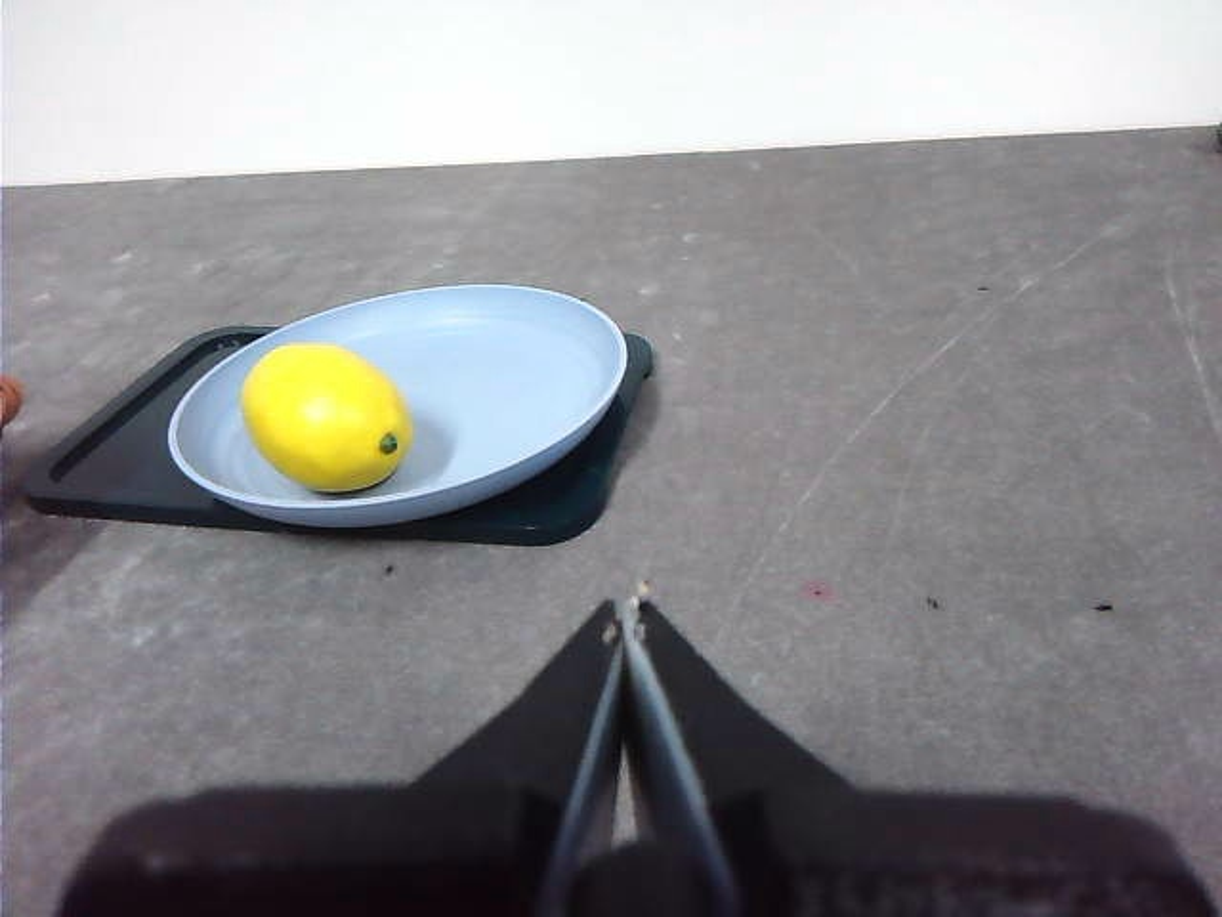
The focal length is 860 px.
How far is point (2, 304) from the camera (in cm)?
59.9
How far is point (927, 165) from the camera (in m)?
0.651
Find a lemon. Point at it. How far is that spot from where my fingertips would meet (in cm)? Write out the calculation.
Where the fingertips would meet: at (633, 662), depth ≈ 12.3 cm
Lemon: at (325, 411), depth ≈ 32.8 cm
Forward = object depth − fingertip depth = 32.8 − 12.3 = 20.5 cm
Right of the fingertips ≈ -11.5 cm
Down from the fingertips ≈ -4.6 cm
Distance = √(forward² + right² + down²) = √(20.5² + (-11.5)² + (-4.6)²) = 24.0 cm
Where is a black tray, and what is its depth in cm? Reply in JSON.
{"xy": [111, 469], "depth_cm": 40.1}
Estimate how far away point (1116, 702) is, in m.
0.250
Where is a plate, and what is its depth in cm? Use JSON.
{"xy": [506, 373], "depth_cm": 42.3}
